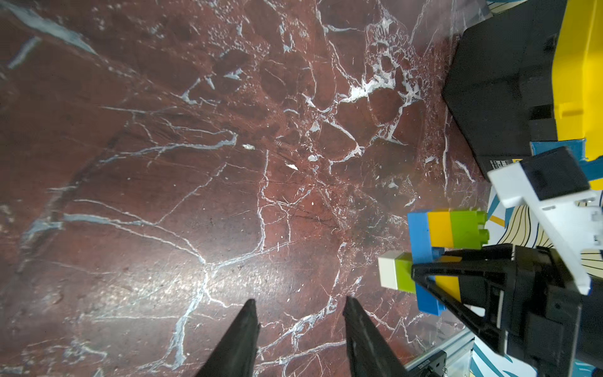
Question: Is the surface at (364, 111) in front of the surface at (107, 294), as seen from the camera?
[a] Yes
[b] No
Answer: b

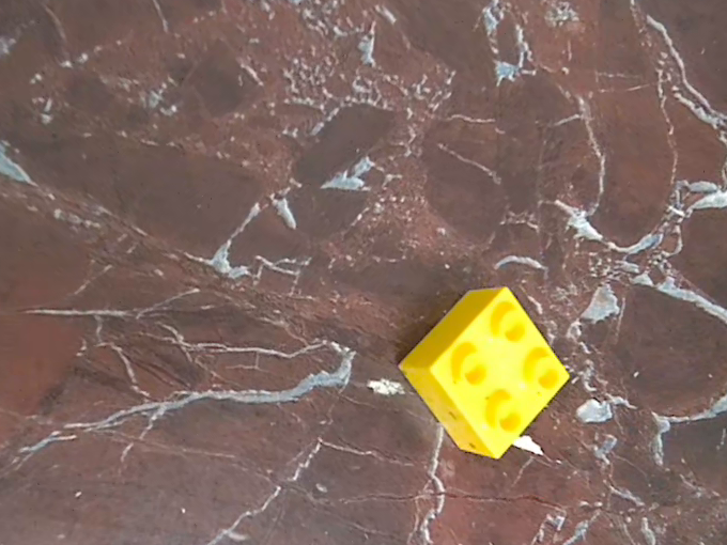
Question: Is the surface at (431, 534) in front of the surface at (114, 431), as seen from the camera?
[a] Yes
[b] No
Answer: b

